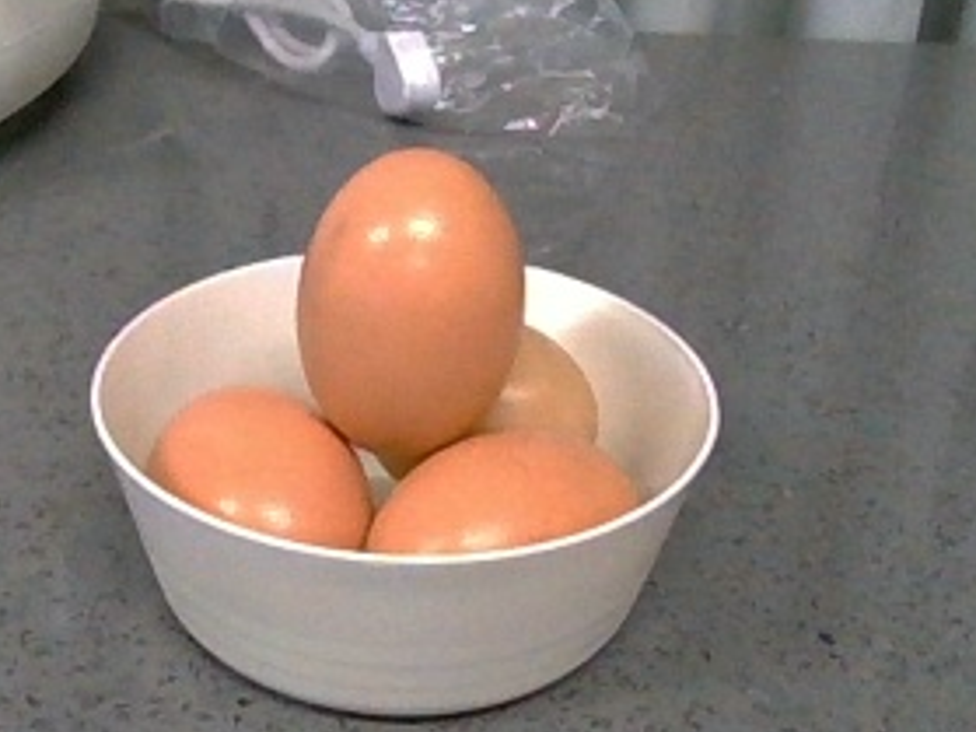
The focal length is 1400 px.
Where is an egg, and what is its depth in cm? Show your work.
Pixel: (239, 453)
Edges: (164, 429), (368, 491)
Size in the image = √((368 − 164)² + (491 − 429)²) = 213 px
Physical size ≈ 4.1 cm
Depth = focal length × physical size / size in the image = 1400 × 4.1 / 213 = 26.9 cm
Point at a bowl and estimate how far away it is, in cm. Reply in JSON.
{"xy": [341, 628], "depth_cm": 23.6}
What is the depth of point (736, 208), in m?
0.490
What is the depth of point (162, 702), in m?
0.261
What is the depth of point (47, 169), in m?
0.506
